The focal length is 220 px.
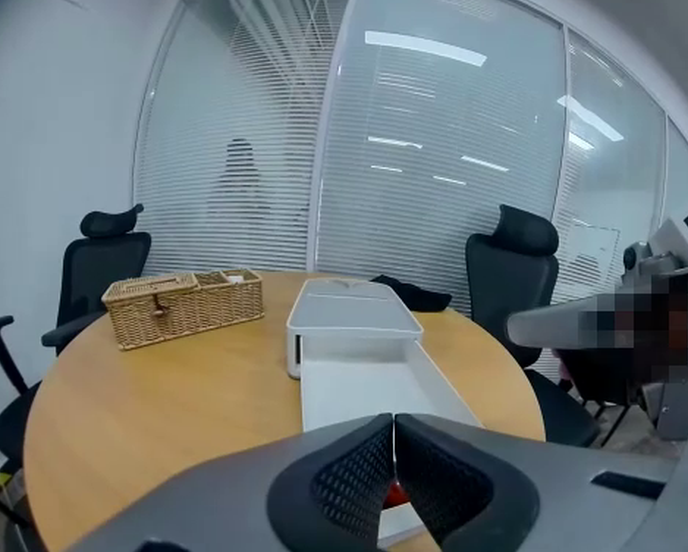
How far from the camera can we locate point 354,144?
832mm

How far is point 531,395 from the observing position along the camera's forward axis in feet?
0.818

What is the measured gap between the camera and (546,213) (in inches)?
29.64

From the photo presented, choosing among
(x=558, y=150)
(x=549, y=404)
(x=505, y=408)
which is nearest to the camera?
(x=505, y=408)

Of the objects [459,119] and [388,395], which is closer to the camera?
[388,395]

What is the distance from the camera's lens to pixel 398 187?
2.764ft

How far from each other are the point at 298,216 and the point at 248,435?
820 millimetres

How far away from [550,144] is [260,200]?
4.303ft

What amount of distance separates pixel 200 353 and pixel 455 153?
102.3 cm

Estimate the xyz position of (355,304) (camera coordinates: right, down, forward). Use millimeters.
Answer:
(20, 50, 386)

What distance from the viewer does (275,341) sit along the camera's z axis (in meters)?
0.399

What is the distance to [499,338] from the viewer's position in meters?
0.704

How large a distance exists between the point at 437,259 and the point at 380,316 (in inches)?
25.37

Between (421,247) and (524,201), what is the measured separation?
521mm

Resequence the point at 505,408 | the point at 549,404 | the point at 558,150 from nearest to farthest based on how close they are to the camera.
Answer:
the point at 505,408
the point at 549,404
the point at 558,150

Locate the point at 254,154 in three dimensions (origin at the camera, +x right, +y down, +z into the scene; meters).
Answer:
(-0.382, -0.505, 0.884)

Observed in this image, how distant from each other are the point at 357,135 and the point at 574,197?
3.458ft

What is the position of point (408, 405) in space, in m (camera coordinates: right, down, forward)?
(0.076, 0.162, 0.237)

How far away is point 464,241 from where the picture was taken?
0.844 metres

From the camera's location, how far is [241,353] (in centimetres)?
35.5

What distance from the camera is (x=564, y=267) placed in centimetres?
78.7

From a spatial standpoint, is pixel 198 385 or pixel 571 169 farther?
pixel 571 169
